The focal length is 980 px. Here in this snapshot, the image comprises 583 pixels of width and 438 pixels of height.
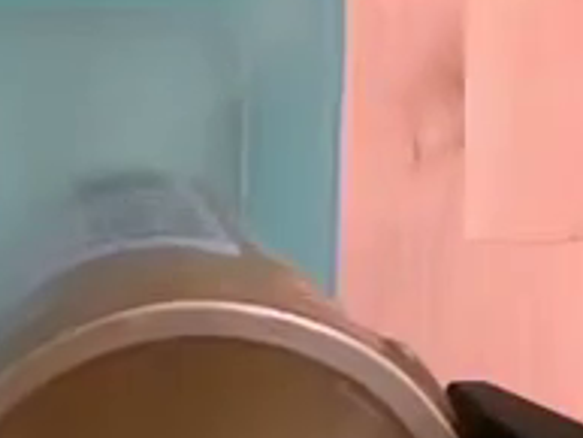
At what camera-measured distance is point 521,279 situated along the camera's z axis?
0.333 metres

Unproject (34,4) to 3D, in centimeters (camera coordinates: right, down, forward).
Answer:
(-7.6, -6.4, 28.6)

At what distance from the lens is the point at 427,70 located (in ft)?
1.058

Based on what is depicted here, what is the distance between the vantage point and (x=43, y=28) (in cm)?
28.7

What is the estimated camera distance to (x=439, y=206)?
0.325m

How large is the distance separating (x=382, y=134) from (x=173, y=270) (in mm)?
225

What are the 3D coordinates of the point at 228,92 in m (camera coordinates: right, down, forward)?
(-0.020, -0.039, 0.304)

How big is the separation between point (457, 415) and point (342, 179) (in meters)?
0.213

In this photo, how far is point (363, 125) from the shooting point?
31.7 cm

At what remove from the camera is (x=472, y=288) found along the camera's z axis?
1.078 ft

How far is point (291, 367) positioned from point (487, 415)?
0.022 m

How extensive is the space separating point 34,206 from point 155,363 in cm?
21.1

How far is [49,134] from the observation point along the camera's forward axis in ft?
0.945

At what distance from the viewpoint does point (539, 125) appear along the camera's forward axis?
13.12 inches

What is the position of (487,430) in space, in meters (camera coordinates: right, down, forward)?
(0.018, 0.020, 0.099)

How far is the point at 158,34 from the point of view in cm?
29.7
